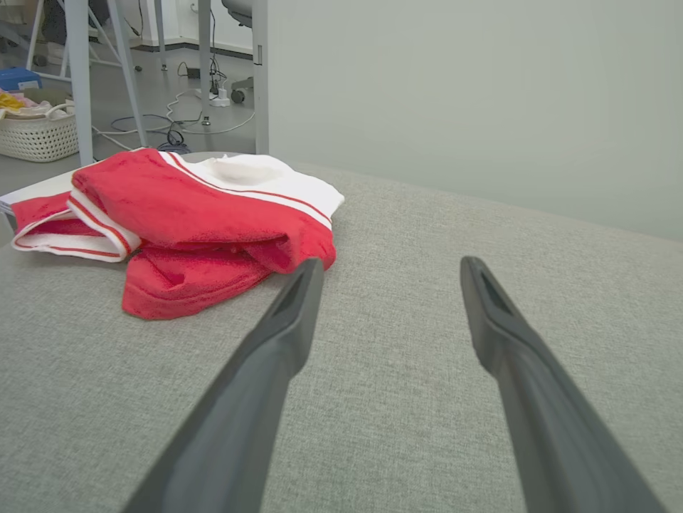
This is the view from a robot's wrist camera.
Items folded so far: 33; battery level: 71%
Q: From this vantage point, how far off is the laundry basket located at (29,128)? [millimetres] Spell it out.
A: one thousand fifty-six millimetres
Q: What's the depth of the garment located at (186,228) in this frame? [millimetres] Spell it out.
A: two hundred thirty-six millimetres
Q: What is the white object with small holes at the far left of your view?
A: A basket
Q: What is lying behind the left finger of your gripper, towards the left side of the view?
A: A red and white piece of fabric
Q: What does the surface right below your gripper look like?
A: Grey, woven fabric
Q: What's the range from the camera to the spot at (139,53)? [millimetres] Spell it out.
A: two thousand five hundred twenty-five millimetres
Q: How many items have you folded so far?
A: 33 items
